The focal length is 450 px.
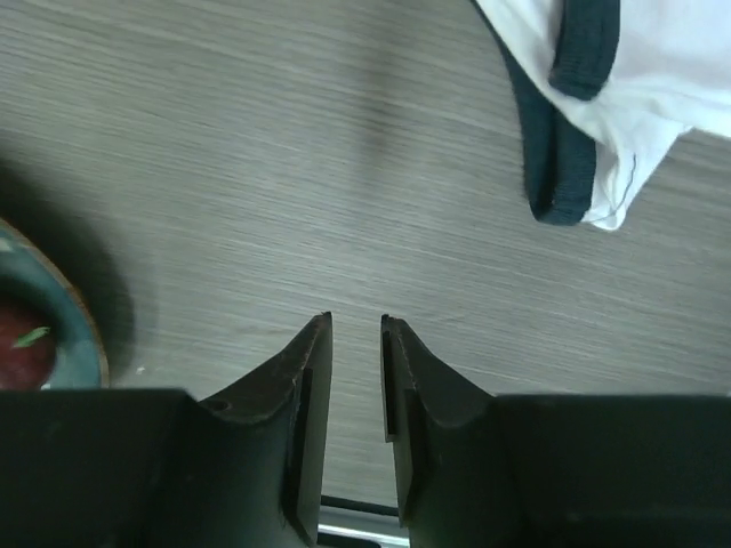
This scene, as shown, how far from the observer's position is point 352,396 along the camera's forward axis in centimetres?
27.8

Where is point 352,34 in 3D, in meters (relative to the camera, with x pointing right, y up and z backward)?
(-0.006, 0.092, -0.170)

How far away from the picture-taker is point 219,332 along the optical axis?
0.824ft

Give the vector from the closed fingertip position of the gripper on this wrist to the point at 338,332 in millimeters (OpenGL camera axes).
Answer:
(-13, -15, -101)

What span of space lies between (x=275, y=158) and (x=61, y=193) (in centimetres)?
10.4

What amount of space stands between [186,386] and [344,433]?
10.5cm

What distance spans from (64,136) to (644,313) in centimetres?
29.8

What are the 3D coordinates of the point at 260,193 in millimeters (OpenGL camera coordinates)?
(-49, 37, -206)

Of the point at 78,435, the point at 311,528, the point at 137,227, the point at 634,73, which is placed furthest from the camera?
the point at 137,227

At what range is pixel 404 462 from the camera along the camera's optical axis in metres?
0.09

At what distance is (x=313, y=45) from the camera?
0.17 m

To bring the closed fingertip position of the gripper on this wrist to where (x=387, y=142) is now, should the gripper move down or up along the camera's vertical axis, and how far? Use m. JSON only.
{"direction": "up", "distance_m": 0.075}

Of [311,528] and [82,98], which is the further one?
[82,98]

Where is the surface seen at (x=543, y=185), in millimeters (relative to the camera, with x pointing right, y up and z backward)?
(77, 39, -195)

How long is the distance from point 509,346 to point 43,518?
0.25 metres

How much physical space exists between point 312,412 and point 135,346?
7.98 inches

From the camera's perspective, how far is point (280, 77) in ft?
0.59

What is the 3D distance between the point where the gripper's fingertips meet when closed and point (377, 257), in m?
0.08

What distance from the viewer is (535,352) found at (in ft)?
0.84

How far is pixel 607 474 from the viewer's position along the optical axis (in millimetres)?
30

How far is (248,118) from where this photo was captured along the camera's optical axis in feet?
0.62

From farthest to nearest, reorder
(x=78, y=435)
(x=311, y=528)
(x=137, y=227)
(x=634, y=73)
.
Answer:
(x=137, y=227)
(x=634, y=73)
(x=311, y=528)
(x=78, y=435)

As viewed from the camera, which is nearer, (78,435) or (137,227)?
(78,435)

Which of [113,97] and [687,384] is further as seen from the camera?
[687,384]

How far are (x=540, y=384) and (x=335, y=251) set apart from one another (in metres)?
0.15

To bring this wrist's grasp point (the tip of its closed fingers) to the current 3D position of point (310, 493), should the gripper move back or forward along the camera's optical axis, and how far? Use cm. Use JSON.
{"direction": "back", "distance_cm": 5.4}

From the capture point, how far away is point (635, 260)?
223 millimetres
